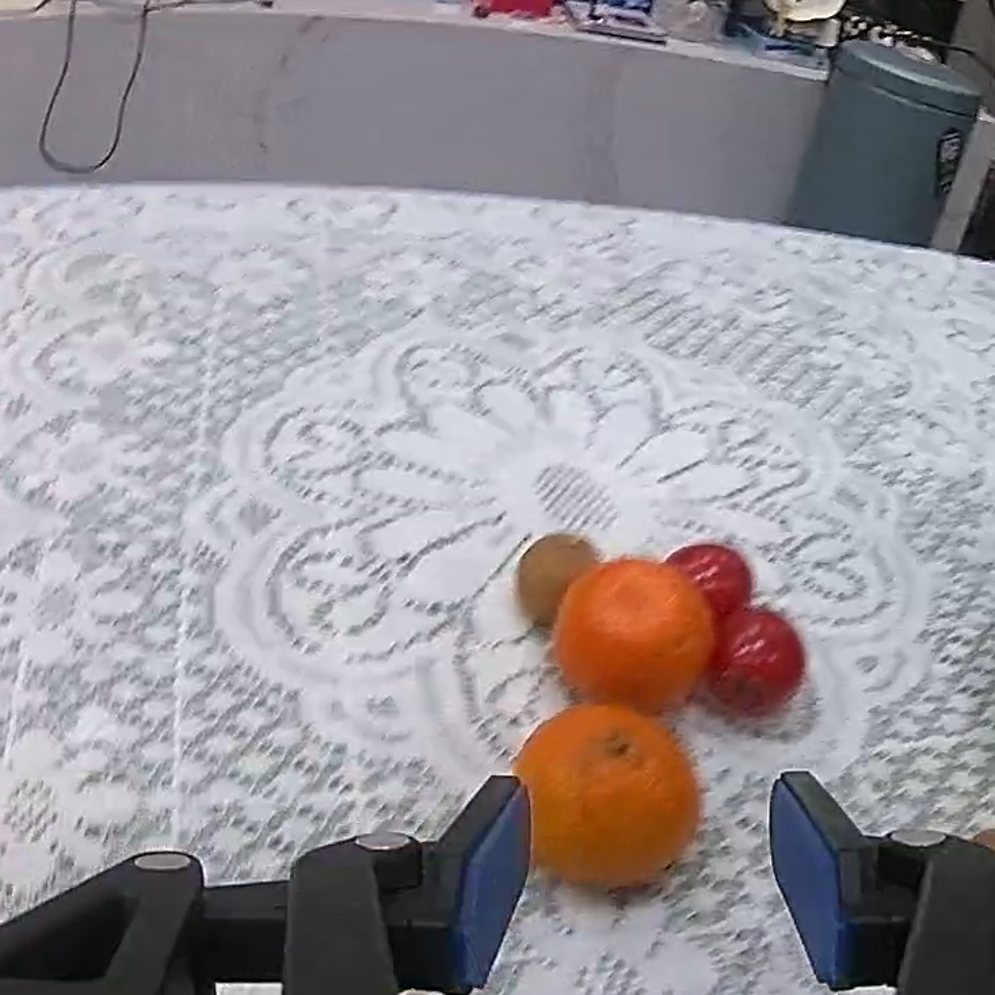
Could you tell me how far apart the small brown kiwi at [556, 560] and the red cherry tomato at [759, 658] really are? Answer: 6.6 cm.
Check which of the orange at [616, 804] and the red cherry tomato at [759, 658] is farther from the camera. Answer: The red cherry tomato.
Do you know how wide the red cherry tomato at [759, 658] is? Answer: 2.7 cm.
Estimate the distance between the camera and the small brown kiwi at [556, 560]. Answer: 29.6 cm.
